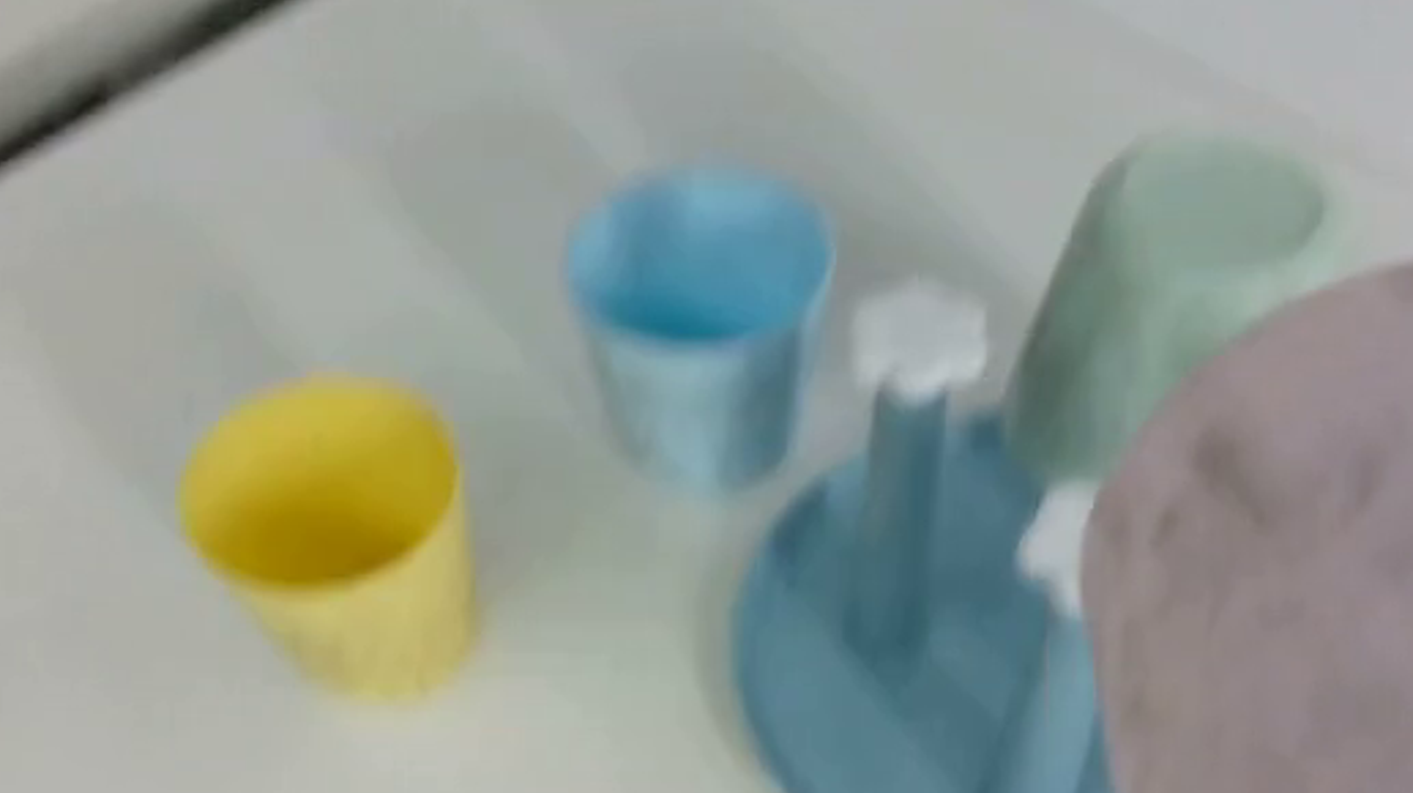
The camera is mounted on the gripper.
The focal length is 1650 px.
Can I get the width of the cup at pixel (323, 501)?
A) 49 millimeters
B) 100 millimeters
Answer: B
